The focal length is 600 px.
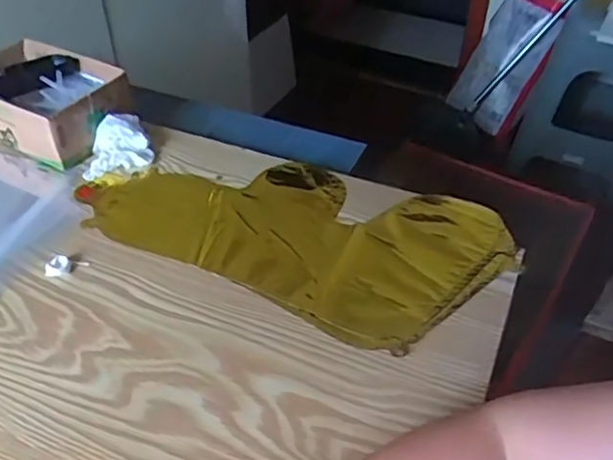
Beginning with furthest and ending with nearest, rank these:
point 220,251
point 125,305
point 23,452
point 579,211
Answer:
point 579,211, point 220,251, point 125,305, point 23,452

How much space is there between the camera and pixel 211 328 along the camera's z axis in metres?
0.517

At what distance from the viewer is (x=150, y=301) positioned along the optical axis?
0.540 meters

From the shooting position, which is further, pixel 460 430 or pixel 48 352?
pixel 48 352

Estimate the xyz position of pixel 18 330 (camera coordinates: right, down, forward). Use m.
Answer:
(-0.249, 0.087, 0.511)

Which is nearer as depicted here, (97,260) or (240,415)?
(240,415)

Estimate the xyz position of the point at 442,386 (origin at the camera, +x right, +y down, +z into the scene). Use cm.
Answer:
(10.9, 12.5, 47.7)

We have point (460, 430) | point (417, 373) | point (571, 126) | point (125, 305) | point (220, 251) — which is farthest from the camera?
point (571, 126)

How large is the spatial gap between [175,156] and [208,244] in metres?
0.169

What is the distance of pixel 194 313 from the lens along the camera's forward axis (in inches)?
20.84

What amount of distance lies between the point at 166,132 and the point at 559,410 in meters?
0.569

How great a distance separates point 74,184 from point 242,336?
0.303 meters

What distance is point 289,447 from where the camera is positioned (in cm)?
43.5

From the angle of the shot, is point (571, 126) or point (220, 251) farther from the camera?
point (571, 126)

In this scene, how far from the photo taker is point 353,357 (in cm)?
49.7

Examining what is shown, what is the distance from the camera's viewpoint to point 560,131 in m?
2.365

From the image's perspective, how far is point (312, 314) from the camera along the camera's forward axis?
0.529 meters

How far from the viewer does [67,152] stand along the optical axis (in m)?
0.668

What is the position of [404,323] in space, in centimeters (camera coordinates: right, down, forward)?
(8.5, 8.1, 52.0)

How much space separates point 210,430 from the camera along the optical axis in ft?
1.455

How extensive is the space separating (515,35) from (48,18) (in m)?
1.986

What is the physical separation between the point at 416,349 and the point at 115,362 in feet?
0.820

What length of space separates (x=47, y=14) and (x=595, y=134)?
204.9 centimetres
